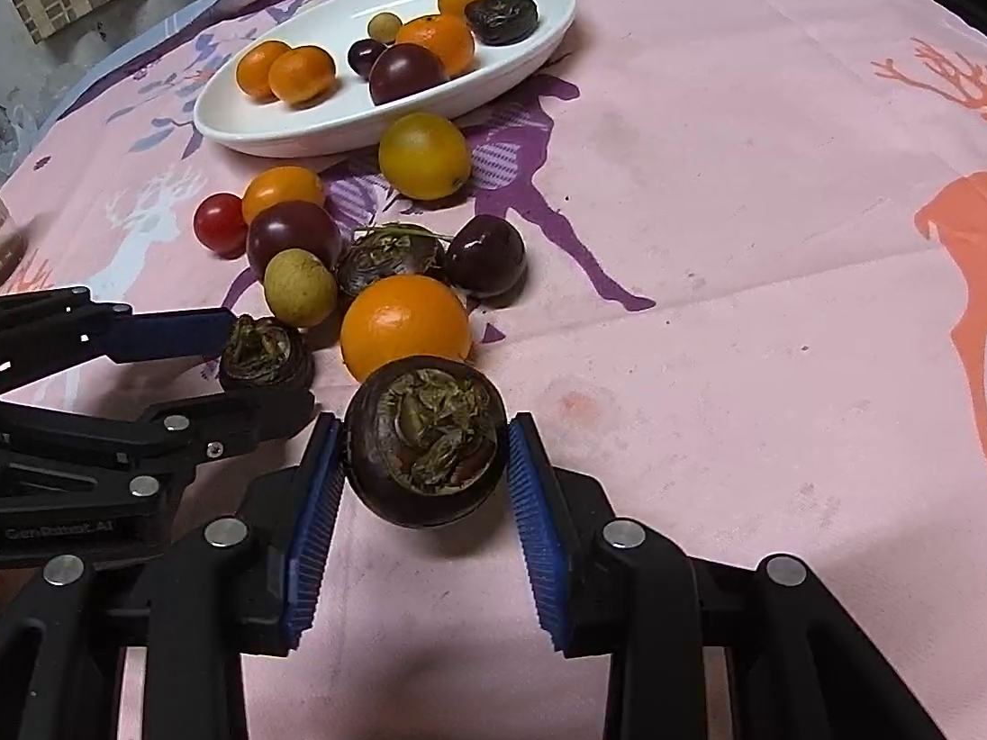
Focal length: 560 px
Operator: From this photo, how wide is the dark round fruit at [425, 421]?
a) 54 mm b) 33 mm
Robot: b
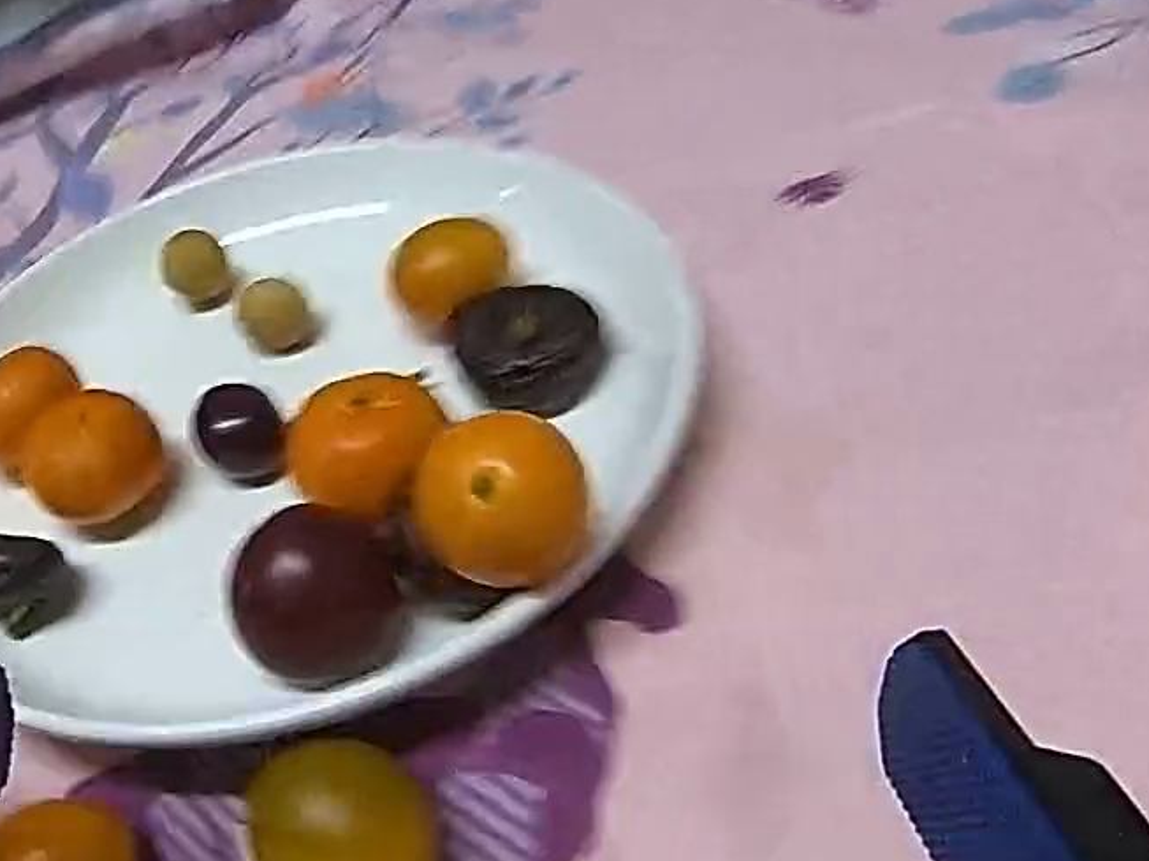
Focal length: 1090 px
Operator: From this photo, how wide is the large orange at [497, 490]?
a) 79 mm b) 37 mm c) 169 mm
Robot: b
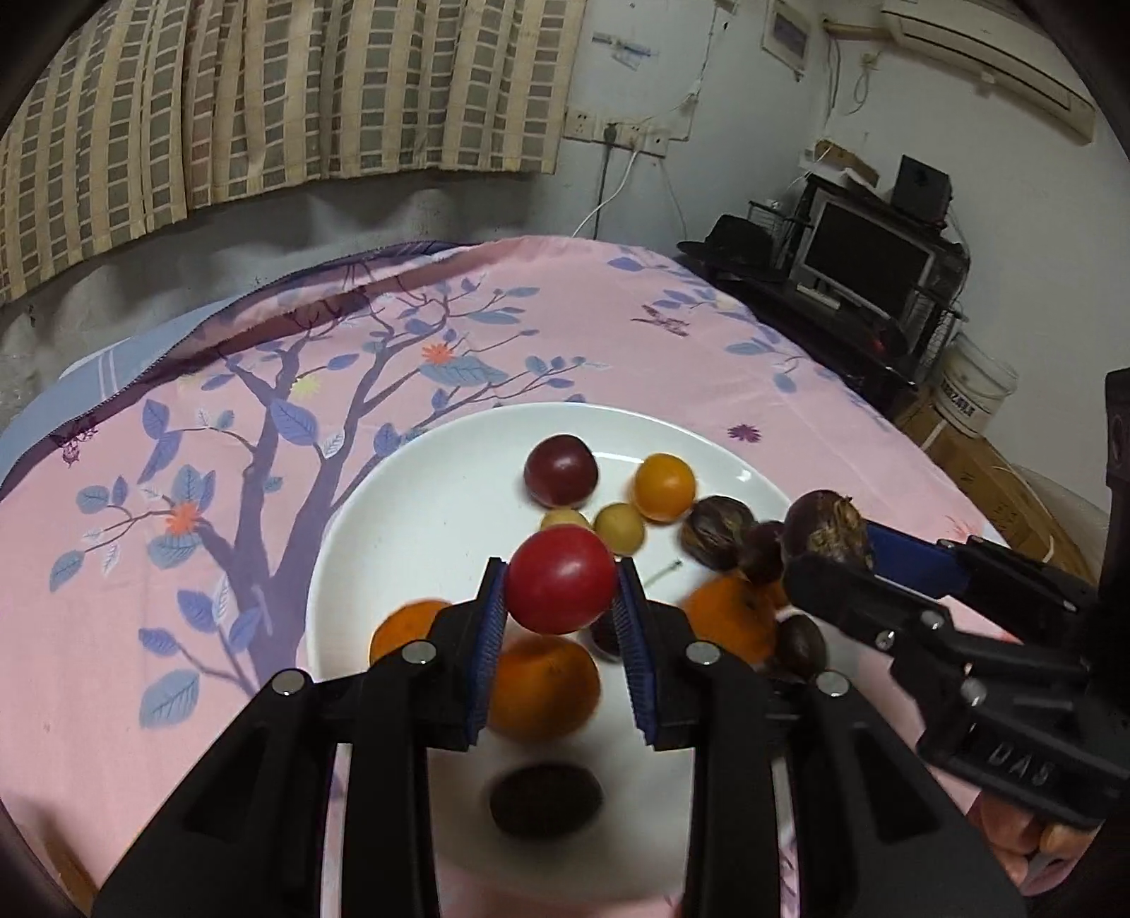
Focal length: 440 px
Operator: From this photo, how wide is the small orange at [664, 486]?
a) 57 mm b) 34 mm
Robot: b
